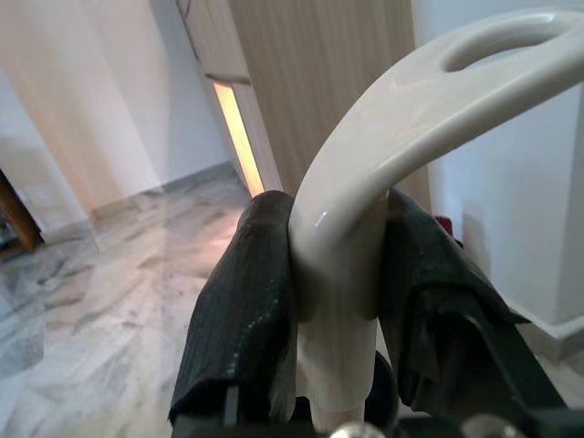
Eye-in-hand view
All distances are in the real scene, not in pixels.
how far apart the spot at (335,401) and the spot at (573,126) -> 80.5 cm
I'd like the distance from the camera to the spot at (573,126). -> 68.4 cm
What distance is the spot at (335,401) from the camera at? -> 10.1 cm
Estimate the camera's range to the spot at (322,267). -> 6.8 cm
Estimate the distance from the camera to the spot at (478,226). -> 100.7 cm
please estimate depth for the spot at (211,416) -> 6.5 cm
Checking: how far is the spot at (396,67) from my camera right now? -> 6.9 cm
how far is it the spot at (211,416) to the spot at (322,267) -> 3.3 cm
